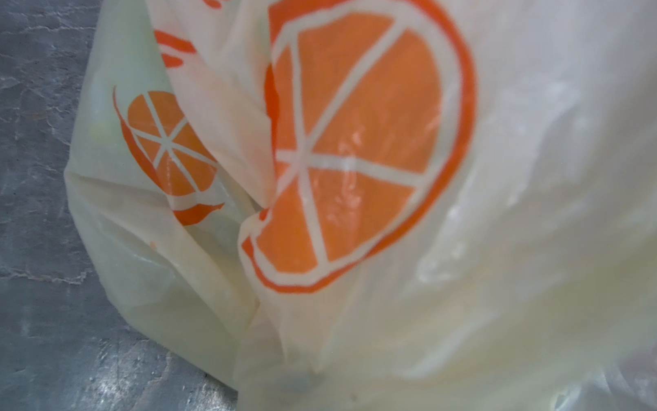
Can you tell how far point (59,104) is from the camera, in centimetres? approx. 11.9 cm
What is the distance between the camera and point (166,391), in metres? approx. 0.125 m
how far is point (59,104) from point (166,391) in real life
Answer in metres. approx. 0.138 m
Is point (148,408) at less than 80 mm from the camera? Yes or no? no
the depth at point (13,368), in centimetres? approx. 10.4 cm
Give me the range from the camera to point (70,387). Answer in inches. approx. 4.3 in
